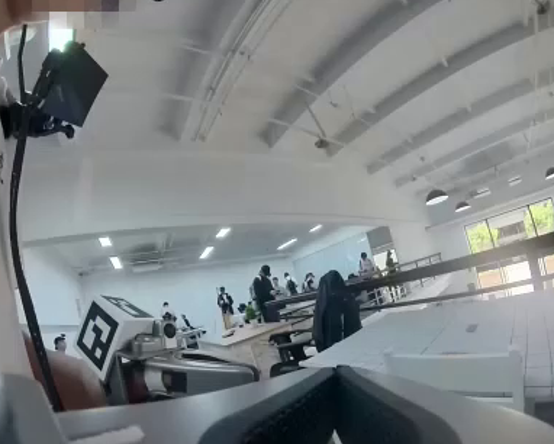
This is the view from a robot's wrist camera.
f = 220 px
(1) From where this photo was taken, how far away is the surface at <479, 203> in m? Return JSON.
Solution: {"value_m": 4.31}
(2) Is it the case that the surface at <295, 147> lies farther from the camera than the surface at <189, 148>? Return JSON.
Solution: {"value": true}
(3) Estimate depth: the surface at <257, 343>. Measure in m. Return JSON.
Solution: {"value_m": 2.07}
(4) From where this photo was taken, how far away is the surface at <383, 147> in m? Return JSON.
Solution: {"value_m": 4.33}
